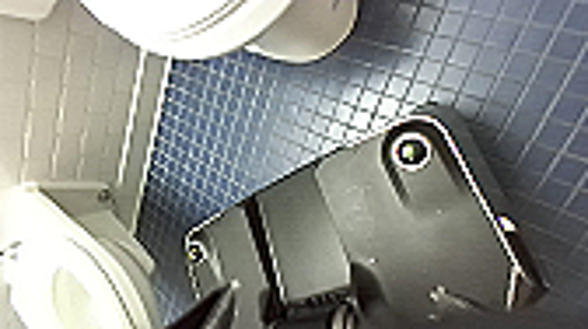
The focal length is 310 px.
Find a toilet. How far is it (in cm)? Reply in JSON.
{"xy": [292, 29], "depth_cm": 64.5}
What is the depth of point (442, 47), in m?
0.68
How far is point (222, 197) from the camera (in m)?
1.07
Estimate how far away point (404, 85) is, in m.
0.73
